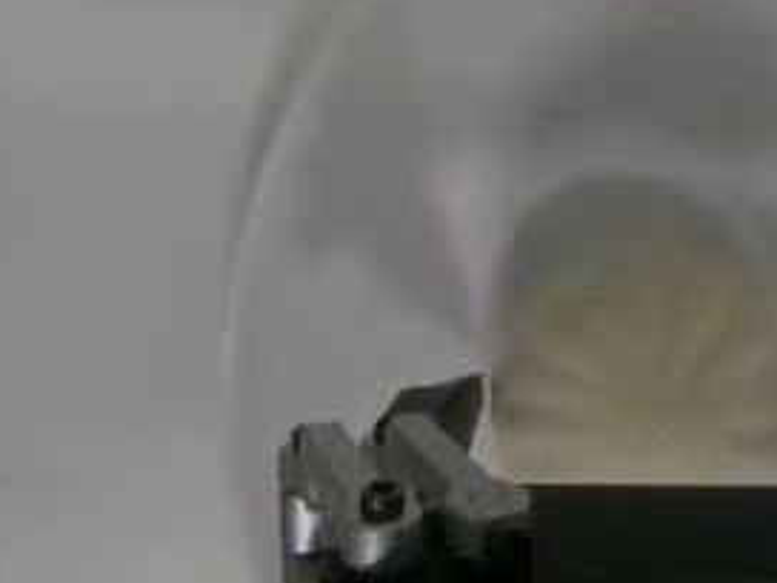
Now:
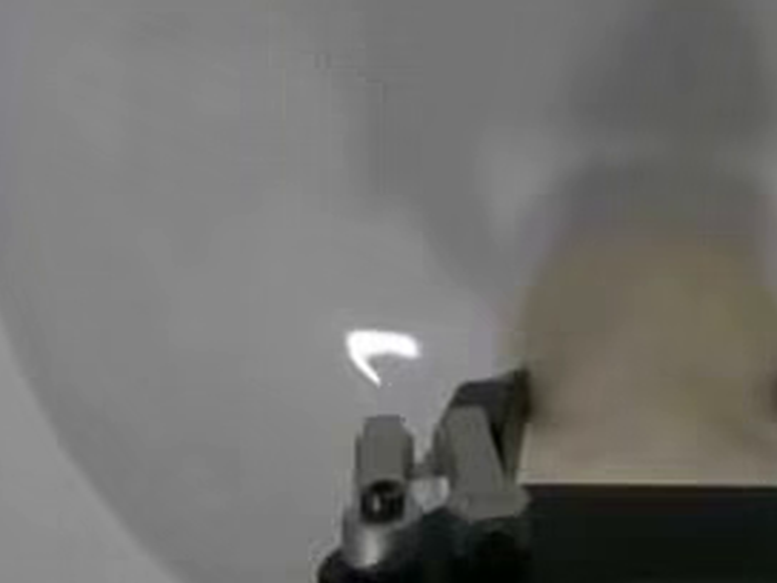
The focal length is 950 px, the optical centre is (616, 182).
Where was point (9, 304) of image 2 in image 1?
[261, 566]
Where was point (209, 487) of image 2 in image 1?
out of view
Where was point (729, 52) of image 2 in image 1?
out of view
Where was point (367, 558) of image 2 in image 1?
on the gripper
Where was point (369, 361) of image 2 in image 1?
out of view
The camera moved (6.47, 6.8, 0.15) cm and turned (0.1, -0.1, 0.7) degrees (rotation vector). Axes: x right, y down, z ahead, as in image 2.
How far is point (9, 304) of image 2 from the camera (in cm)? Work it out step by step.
In image 1: (261, 566)
Lens distortion: small
Without the rotation = (261, 566) rotated by (-0.1, 0.1, -0.7) degrees = (267, 572)
Parallax in y = 572 − 304 = 268 px
Pixels from centre = 572 − 182 = 390 px
Depth = (focal length × move down − pixels from centre × move ahead) ÷ parallax = (950 × 6.8 − 390 × 0.15) ÷ 268 = (6460 − 58.5) ÷ 268 = 6401.5 ÷ 268 = 23.9 cm
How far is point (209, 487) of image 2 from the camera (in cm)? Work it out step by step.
In image 1: out of view, so can't triangulate
Estimated depth ≈ 24.4 cm
